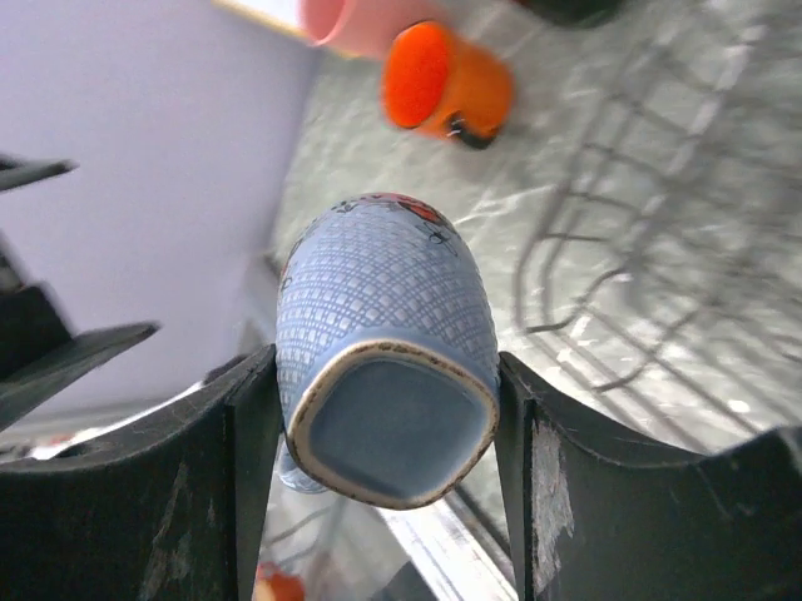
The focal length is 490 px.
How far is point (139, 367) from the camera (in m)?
0.81
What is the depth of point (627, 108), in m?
0.36
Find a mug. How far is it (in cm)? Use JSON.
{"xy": [360, 28], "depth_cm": 42.2}
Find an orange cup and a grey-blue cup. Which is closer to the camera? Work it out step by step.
Orange cup: pixel (449, 88), depth ≈ 37.9 cm
Grey-blue cup: pixel (389, 349), depth ≈ 10.7 cm
Depths: 10.7 < 37.9
Answer: grey-blue cup
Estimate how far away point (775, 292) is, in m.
0.30
